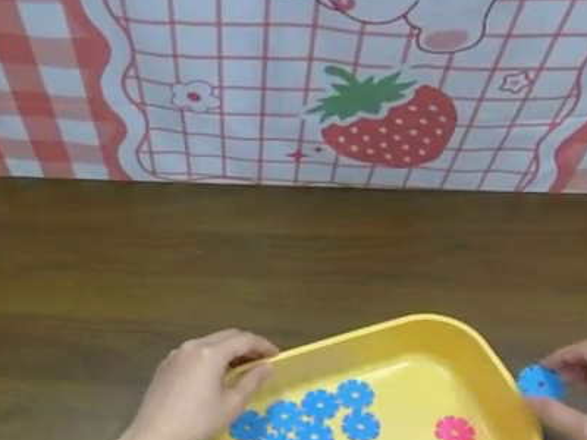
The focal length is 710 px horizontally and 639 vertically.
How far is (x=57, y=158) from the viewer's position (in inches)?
30.87

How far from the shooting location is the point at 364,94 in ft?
2.213

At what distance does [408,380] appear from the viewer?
629mm

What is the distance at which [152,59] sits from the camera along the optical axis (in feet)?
2.130

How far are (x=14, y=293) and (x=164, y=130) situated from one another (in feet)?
0.787

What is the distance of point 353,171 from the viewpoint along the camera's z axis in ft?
2.548

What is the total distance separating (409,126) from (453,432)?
31.9 cm

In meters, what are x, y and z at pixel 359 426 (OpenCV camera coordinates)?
(0.056, 0.195, 0.605)

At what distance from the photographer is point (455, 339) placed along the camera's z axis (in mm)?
637

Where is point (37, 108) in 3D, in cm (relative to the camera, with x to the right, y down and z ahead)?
(-26.4, -12.6, 71.8)

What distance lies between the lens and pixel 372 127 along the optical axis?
0.717m

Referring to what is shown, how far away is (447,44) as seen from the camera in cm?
62.3

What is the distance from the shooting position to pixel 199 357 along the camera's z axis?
20.52 inches

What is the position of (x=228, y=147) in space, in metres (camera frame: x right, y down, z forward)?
(-0.070, -0.084, 0.752)
